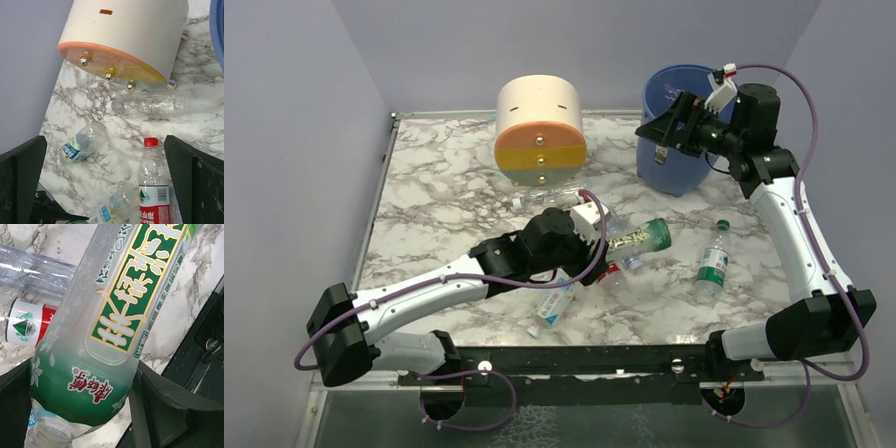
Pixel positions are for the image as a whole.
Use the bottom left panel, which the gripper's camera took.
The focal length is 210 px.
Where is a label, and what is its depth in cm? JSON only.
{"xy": [22, 323], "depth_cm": 25.8}
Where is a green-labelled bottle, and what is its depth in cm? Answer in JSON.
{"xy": [112, 309], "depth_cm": 10.3}
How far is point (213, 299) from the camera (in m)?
0.395
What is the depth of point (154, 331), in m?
0.361
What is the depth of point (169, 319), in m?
0.370
